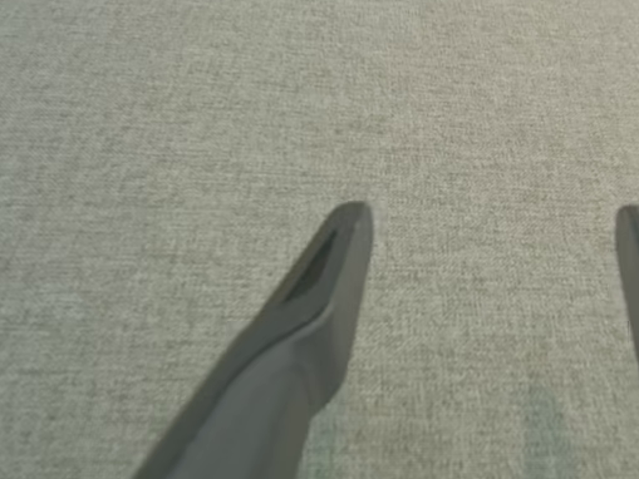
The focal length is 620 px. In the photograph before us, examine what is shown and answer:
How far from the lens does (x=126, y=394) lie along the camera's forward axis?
0.137m

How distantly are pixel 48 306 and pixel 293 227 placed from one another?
0.182 feet

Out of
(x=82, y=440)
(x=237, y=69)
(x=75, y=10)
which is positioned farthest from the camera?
(x=75, y=10)

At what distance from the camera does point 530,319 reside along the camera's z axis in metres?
0.143

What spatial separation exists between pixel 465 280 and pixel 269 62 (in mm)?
103

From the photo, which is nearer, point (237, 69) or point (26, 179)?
point (26, 179)

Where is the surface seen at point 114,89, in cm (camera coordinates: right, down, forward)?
(-5.9, -4.5, 19.8)

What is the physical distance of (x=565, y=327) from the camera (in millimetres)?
141

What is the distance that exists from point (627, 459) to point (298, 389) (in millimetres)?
83

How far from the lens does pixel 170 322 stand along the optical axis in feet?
0.483

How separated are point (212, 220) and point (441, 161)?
0.065 meters

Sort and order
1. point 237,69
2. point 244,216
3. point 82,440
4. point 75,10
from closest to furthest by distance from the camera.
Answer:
point 82,440, point 244,216, point 237,69, point 75,10

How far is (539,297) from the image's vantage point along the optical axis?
0.147 m

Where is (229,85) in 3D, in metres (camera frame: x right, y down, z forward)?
(-0.027, -0.048, 0.198)

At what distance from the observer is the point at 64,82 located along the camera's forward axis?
0.656 ft

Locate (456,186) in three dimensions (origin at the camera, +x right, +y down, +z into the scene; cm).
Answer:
(3.8, -1.5, 17.0)

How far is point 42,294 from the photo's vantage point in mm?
153

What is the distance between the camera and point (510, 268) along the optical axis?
15.2 centimetres

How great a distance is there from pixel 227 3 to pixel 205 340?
0.457 ft

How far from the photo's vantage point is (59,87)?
0.198 m

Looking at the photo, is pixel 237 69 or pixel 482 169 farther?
pixel 237 69

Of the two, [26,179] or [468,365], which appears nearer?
[468,365]

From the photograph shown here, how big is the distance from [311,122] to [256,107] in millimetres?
18
